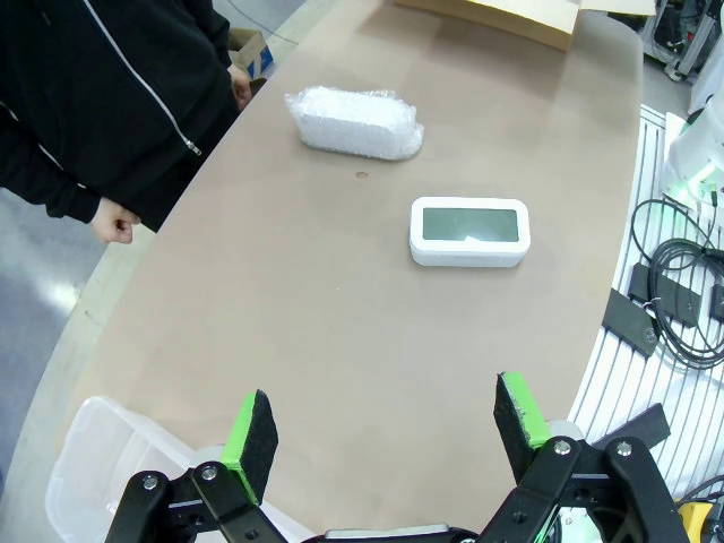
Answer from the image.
<question>Based on this photo, what's the distance between the bubble-wrapped clock at (353, 123) and the spot at (173, 522) in cm? Number only.</question>
<answer>47.1</answer>
<question>What's the camera's distance to the bubble-wrapped clock at (353, 123) in cm? Number only.</question>
<answer>48.3</answer>
<question>So how far away from us is the spot at (285, 239) in this picture in cm? Number only.</question>
<answer>52.1</answer>
<question>How far is the spot at (439, 369) from where the picture was taken in cm? Number only.</question>
<answer>44.4</answer>
<question>what is distance between the spot at (292, 17) and the spot at (285, 239)
I need it in cm. Number only.</question>
<answer>219.7</answer>
<question>the spot at (292, 17) further than 400 cm from cam
(Y/N)</question>
<answer>N</answer>
<question>How far away does the spot at (173, 522) sit from the point where this was shot in cm? Number only.</question>
<answer>9.0</answer>
